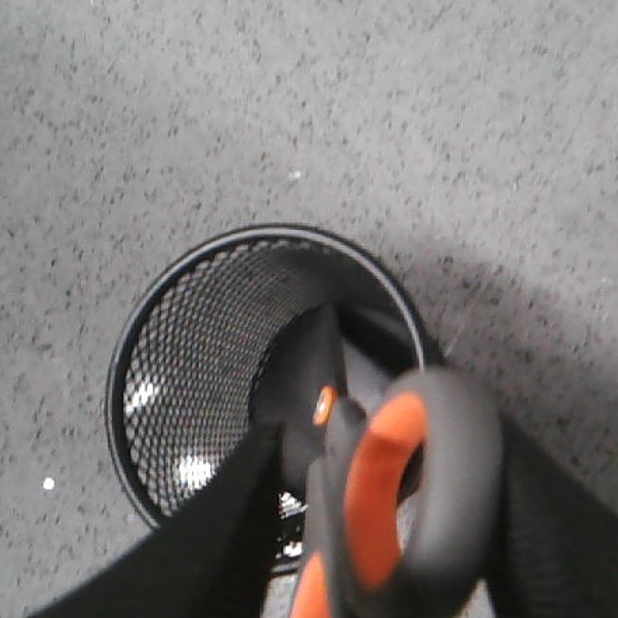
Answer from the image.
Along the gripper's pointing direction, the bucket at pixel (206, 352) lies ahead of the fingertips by 9.8 cm.
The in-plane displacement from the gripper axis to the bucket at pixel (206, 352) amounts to 5.4 cm left and 2.6 cm down.
